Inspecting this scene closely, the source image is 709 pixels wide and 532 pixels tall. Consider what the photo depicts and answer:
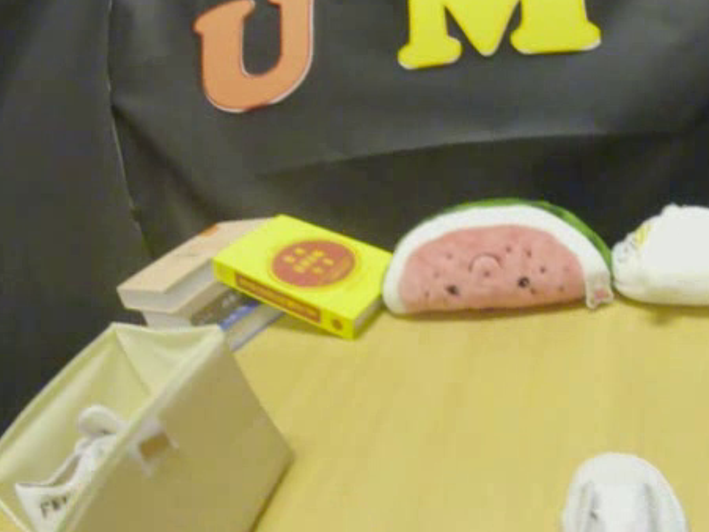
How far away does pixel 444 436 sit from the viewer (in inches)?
17.63

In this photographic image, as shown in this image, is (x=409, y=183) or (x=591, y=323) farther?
(x=409, y=183)

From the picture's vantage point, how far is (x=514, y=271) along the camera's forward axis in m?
0.587

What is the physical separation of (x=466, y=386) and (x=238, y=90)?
87.1 centimetres

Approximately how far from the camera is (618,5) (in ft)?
2.142

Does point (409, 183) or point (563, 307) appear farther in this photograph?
point (409, 183)

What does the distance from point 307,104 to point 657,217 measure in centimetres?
70.7

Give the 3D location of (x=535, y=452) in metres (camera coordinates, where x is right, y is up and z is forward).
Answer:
(0.145, -0.183, 0.385)

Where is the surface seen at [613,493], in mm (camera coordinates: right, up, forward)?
(151, -165, 256)

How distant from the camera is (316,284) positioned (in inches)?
28.42

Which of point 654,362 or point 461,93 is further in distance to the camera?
point 461,93

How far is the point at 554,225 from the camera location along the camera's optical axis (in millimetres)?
578

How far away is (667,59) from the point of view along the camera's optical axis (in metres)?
0.646

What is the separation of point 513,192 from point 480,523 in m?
0.662

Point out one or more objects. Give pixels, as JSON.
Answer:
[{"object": "open fabric box", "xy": [176, 491]}]

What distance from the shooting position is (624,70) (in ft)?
2.253

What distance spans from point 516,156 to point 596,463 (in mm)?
654

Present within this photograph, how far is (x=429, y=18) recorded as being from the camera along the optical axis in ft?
2.647
